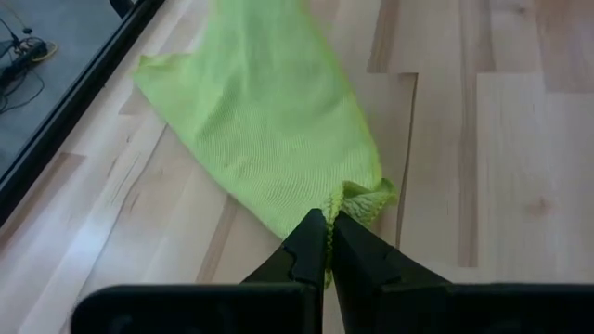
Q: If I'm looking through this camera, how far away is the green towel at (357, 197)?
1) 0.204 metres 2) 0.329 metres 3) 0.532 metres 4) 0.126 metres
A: 4
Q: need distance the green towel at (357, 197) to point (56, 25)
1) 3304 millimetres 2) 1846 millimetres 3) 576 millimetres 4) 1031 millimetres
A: 1
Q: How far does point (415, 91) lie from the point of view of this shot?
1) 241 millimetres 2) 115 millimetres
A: 1
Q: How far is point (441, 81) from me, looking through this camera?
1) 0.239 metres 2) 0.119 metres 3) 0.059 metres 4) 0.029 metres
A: 1
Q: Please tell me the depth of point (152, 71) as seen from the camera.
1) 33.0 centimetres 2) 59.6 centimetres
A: 1
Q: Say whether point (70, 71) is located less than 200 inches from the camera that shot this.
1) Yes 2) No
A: 1
